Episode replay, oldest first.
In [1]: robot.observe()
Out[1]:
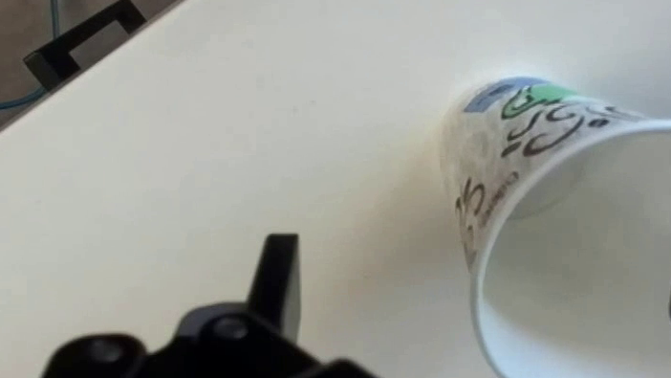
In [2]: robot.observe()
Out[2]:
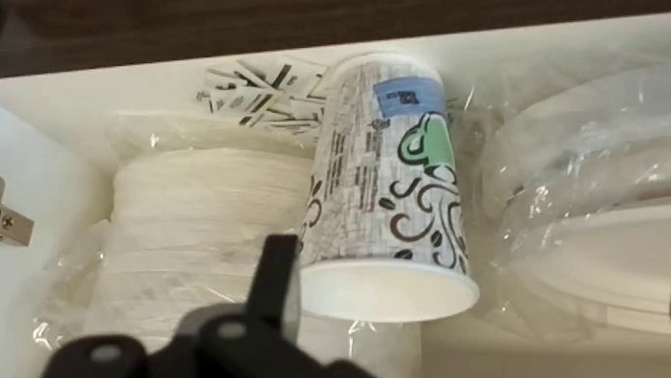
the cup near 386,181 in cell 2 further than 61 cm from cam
no
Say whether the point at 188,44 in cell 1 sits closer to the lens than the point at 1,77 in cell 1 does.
yes
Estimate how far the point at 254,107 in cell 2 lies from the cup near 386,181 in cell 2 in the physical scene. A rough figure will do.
They're about 12 cm apart.
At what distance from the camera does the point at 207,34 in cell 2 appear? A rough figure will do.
The point at 207,34 in cell 2 sits about 37 cm away.
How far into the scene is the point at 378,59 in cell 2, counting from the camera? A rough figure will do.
Around 34 cm.
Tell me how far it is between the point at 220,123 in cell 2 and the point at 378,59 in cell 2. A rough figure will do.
My estimate is 11 cm.
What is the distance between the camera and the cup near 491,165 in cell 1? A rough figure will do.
The camera is 21 cm from the cup near 491,165 in cell 1.
